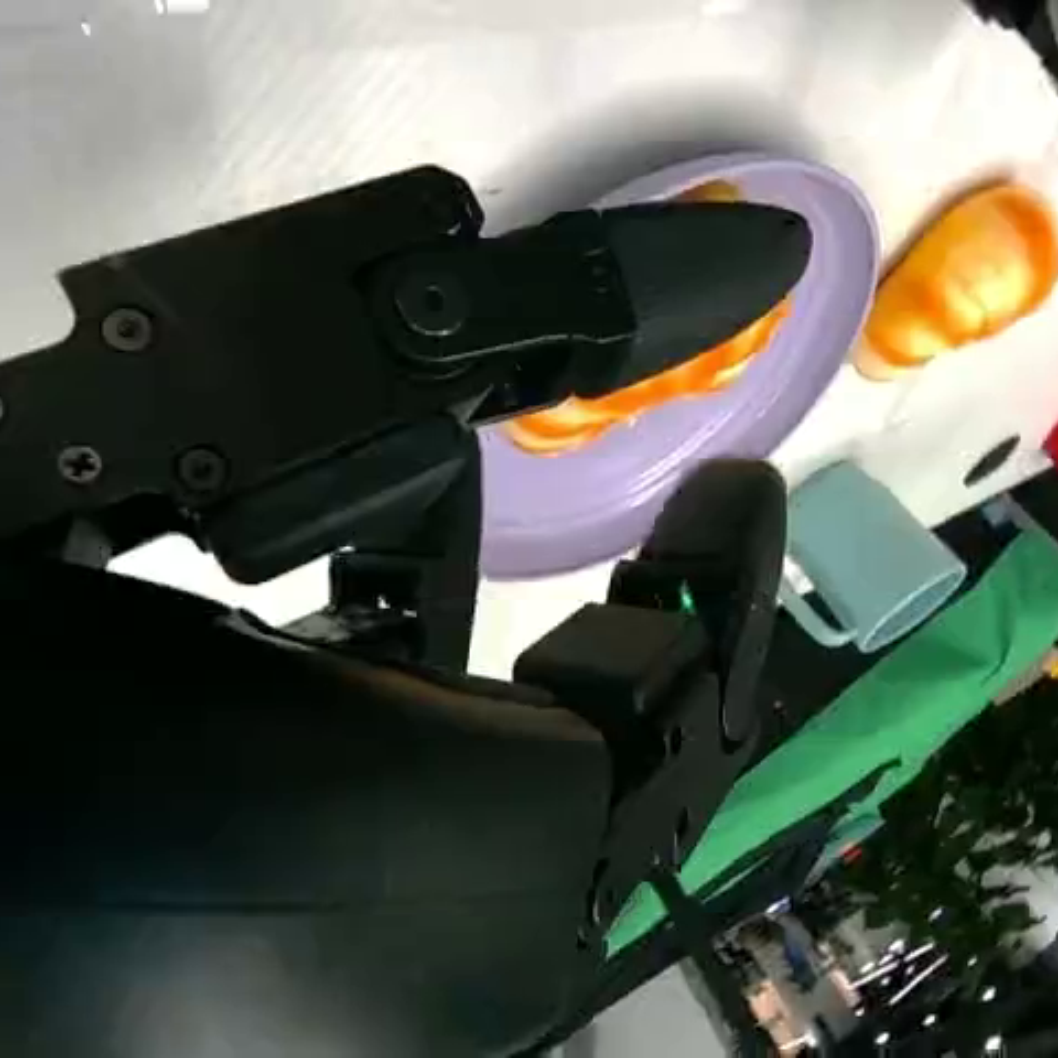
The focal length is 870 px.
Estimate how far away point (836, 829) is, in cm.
133.8
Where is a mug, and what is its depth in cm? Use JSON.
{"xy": [876, 563], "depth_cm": 49.3}
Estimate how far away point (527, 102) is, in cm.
21.9
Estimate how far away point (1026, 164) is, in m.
0.379
